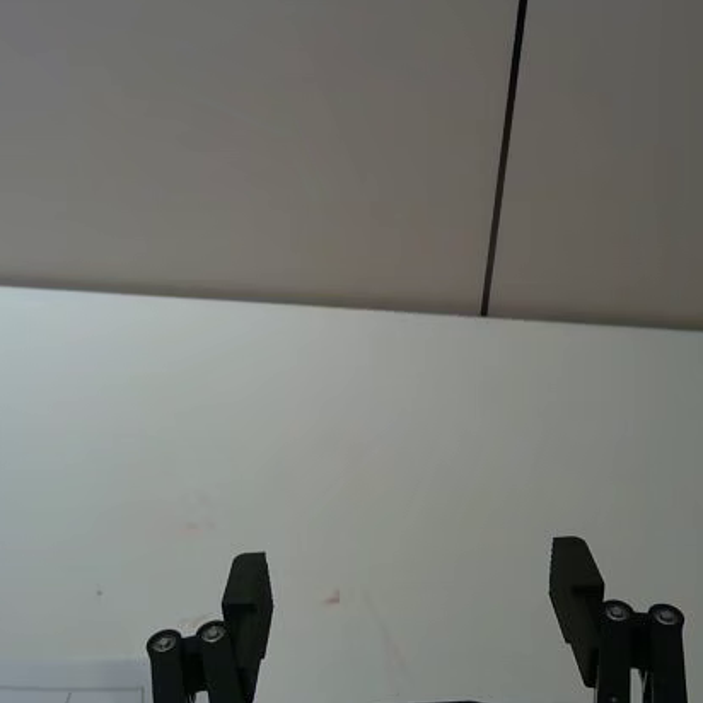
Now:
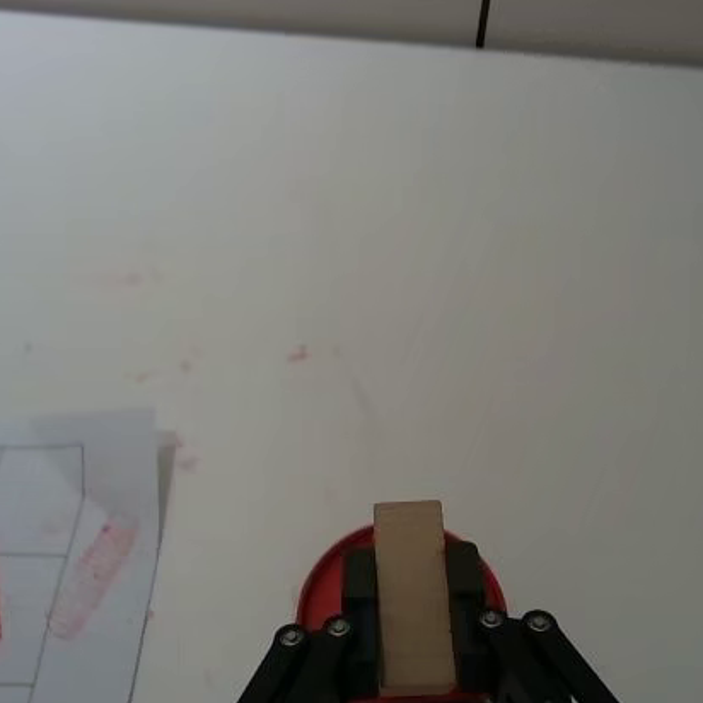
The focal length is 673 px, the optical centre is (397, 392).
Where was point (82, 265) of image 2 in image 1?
[148, 514]
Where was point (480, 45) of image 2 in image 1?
[485, 314]
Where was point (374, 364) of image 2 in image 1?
[399, 607]
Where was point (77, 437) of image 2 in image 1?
[138, 680]
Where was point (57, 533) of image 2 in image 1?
out of view
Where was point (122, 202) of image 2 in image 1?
[184, 457]
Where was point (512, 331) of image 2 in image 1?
[521, 574]
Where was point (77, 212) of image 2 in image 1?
[146, 466]
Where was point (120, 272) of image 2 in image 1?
[180, 521]
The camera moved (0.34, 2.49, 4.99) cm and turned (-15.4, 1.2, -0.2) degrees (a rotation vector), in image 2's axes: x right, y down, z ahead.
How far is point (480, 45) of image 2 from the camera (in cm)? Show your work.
Same point in image 1: (485, 314)
Lens distortion: small
Corrected for the turn = (485, 314) rotated by (15.4, -1.2, 0.2) degrees = (477, 121)
Shift in y = 121 − 45 = 76 px
Pixels from centre = 121 − 392 = -271 px
Depth = (focal length × move down − pixels from centre × move ahead) ÷ shift = (673 × 2.49 − (-271) × 4.99) ÷ 76 = (1675.77 − (-1352.29)) ÷ 76 = 3028.06 ÷ 76 = 39.8 cm
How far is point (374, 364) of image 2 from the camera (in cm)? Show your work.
Same point in image 1: (399, 607)
Lens distortion: small
Corrected for the turn = (399, 607) rotated by (15.4, -1.2, 0.2) degrees = (385, 419)
Shift in y = 419 − 364 = 55 px
Pixels from centre = 419 − 392 = 27 px
Depth = (focal length × move down − pixels from centre × move ahead) ÷ shift = (673 × 2.49 − 27 × 4.99) ÷ 55 = (1675.77 − 134.73) ÷ 55 = 1541.04 ÷ 55 = 28.0 cm
